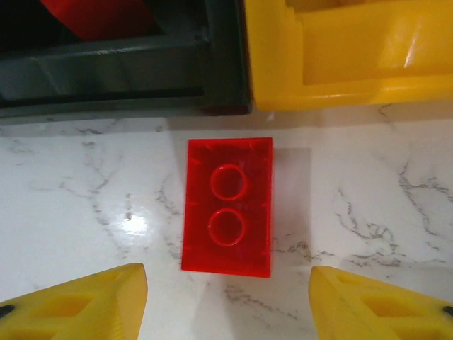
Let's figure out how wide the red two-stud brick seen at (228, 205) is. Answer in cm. 3.1 cm
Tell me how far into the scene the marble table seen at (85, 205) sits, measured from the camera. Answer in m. I'd say 0.137 m.
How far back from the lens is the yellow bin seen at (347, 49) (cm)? About 7.9 cm from the camera.
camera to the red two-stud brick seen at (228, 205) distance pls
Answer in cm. The depth is 10.2 cm.
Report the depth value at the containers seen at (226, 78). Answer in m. It's roughly 0.088 m from the lens.
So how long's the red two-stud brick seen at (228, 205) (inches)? Around 1.9 in, longest side.
